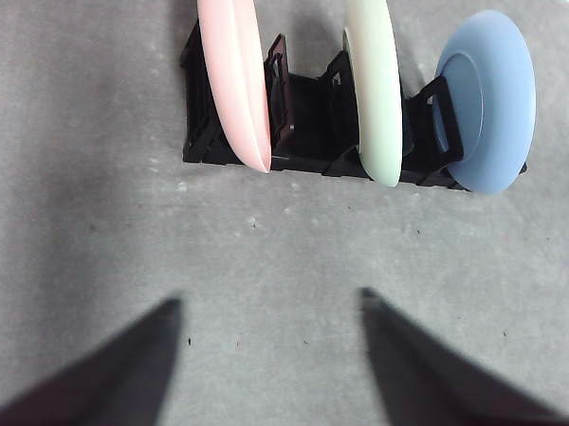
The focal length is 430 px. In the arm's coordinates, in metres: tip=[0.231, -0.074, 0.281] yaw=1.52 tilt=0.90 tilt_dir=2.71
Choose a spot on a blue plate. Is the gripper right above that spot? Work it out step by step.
Blue plate: at (486, 65)
Going straight down, the gripper lands at: (134, 374)
Offset right in the picture ≈ 0.260 m
Offset up in the picture ≈ 0.265 m
Picture right, in the arm's axes = (cos(yaw), sin(yaw)) = (cos(1.52), sin(1.52)) = (0.051, 0.999)
Picture up, in the arm's axes = (-sin(yaw), cos(yaw)) = (-0.999, 0.051)
Move = offset right * picture right + offset up * picture up = 0.260 * (0.051, 0.999) + 0.265 * (-0.999, 0.051) = (-0.251, 0.273) m
Goal = tip + move = (0.231, -0.074) + (-0.251, 0.273) = (-0.020, 0.199) m
Distance to move = sqrt((-0.251)^2 + 0.273^2) = 0.371 m
Lined up (within 0.02 m)? 0.371 >= 0.02, so no
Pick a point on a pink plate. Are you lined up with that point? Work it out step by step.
Pink plate: at (226, 8)
Going straight down, the gripper lands at: (134, 374)
Offset right in the picture ≈ 0.002 m
Offset up in the picture ≈ 0.201 m
Picture right, in the arm's axes = (cos(yaw), sin(yaw)) = (cos(1.52), sin(1.52)) = (0.051, 0.999)
Picture up, in the arm's axes = (-sin(yaw), cos(yaw)) = (-0.999, 0.051)
Move = offset right * picture right + offset up * picture up = 0.002 * (0.051, 0.999) + 0.201 * (-0.999, 0.051) = (-0.201, 0.012) m
Goal = tip + move = (0.231, -0.074) + (-0.201, 0.012) = (0.030, -0.062) m
Distance to move = sqrt((-0.201)^2 + 0.012^2) = 0.201 m
Lined up (within 0.02 m)? 0.201 >= 0.02, so no
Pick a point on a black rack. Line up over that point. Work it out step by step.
Black rack: at (313, 111)
Going straight down, the gripper lands at: (134, 374)
Offset right in the picture ≈ 0.153 m
Offset up in the picture ≈ 0.277 m
Picture right, in the arm's axes = (cos(yaw), sin(yaw)) = (cos(1.52), sin(1.52)) = (0.051, 0.999)
Picture up, in the arm's axes = (-sin(yaw), cos(yaw)) = (-0.999, 0.051)
Move = offset right * picture right + offset up * picture up = 0.153 * (0.051, 0.999) + 0.277 * (-0.999, 0.051) = (-0.269, 0.167) m
Goal = tip + move = (0.231, -0.074) + (-0.269, 0.167) = (-0.038, 0.093) m
Distance to move = sqrt((-0.269)^2 + 0.167^2) = 0.317 m
Lined up to begin with (within 0.02 m)? 0.317 >= 0.02, so no
